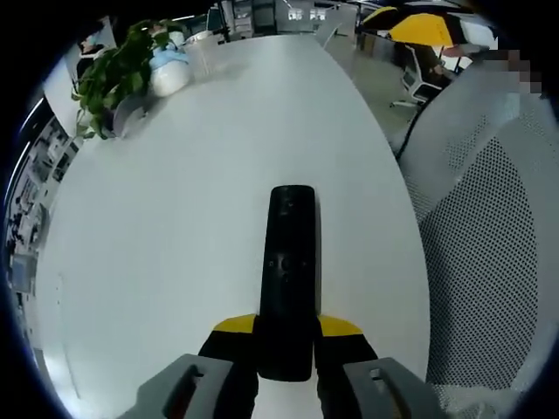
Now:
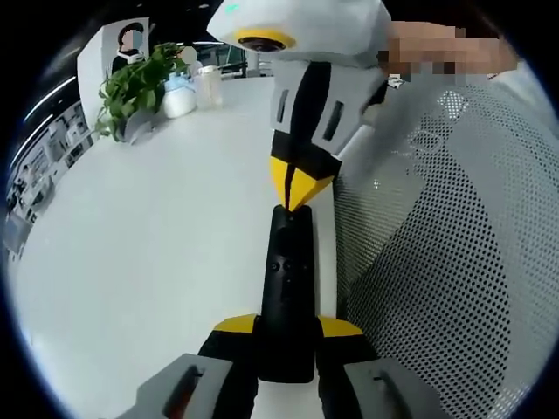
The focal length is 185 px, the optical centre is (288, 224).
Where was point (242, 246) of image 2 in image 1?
[334, 253]
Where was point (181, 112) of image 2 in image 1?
[174, 88]
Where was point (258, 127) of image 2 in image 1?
[282, 93]
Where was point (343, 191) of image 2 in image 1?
[409, 173]
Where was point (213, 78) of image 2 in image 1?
[208, 44]
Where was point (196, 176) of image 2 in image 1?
[233, 164]
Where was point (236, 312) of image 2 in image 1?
hidden
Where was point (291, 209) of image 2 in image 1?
moved
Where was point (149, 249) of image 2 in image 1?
[208, 278]
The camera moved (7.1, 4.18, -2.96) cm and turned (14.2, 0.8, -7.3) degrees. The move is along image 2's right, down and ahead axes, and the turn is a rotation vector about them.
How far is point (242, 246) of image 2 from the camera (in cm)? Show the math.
In image 1: (334, 253)
Lens distortion: small
Without the rotation = (334, 253) rotated by (-14.2, -0.8, 7.3) degrees = (327, 309)
Disparity in x = 327 - 242 = 85 px
Pixels from centre = 327 - 288 = 39 px
Depth = (focal length × move right - pixels from centre × move ahead) / disparity = (185 × 7.1 - 39 × (-2.96)) / 85 = (1313.5 - (-115.44)) / 85 = 1428.94 / 85 = 16.8 cm
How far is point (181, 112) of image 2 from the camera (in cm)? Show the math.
In image 1: (174, 88)
Lens distortion: too large to triangulate
Depth by eye ≈ 40.8 cm
